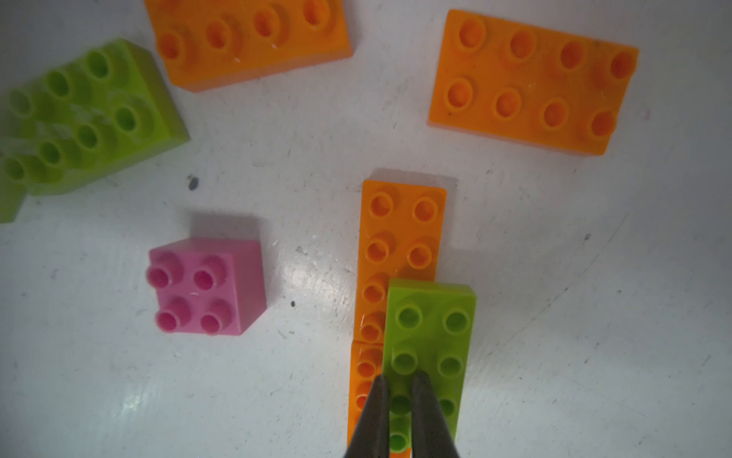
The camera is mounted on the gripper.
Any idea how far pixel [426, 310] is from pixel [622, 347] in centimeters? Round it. 10
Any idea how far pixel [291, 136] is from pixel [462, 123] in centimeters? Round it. 6
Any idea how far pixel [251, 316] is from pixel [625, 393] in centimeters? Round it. 17
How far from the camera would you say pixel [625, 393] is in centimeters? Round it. 12
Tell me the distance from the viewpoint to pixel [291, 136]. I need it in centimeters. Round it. 10
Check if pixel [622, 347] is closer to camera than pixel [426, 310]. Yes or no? No
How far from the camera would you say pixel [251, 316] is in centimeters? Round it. 10
